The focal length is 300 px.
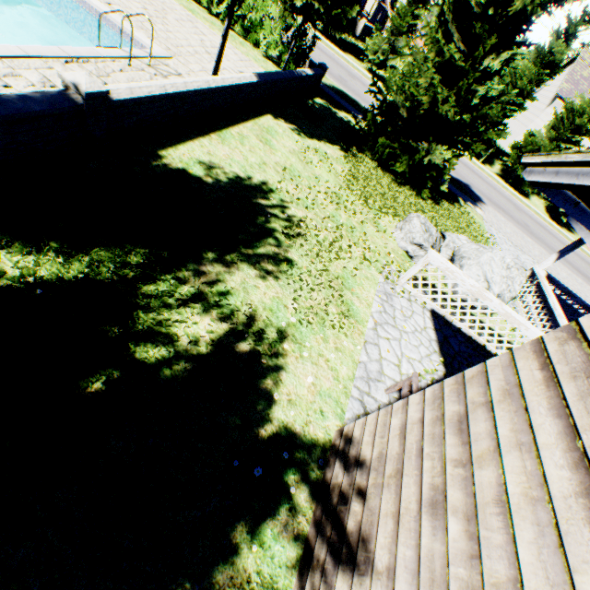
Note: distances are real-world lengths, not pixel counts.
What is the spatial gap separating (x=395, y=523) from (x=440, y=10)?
42.2ft

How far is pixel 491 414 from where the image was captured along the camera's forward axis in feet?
7.22

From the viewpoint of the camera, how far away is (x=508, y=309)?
6.93 m

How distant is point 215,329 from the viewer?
416 centimetres

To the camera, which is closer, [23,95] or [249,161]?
[23,95]

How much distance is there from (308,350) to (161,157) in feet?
15.4

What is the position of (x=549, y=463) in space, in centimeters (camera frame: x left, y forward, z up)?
(-146, 169, -97)

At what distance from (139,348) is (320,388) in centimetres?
253

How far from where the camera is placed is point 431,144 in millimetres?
10406

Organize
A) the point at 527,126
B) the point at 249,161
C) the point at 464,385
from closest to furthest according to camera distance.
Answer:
the point at 464,385
the point at 249,161
the point at 527,126

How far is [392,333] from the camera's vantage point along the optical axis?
19.9ft

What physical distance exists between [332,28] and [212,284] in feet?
105

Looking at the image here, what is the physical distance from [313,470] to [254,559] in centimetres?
108

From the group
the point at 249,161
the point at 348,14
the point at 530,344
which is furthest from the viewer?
the point at 348,14

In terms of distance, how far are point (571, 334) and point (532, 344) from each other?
26 cm

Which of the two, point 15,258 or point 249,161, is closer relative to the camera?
point 15,258

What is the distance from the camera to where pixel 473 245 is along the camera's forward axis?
852cm

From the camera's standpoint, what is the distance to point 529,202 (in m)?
28.1

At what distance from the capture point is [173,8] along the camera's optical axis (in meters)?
11.3

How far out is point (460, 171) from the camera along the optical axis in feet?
66.7

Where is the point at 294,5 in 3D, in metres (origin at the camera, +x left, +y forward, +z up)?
(0.02, 10.96, 10.77)

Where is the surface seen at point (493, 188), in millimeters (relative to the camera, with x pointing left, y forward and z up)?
(-15605, 23172, 8364)

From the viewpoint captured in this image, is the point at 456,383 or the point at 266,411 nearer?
the point at 456,383
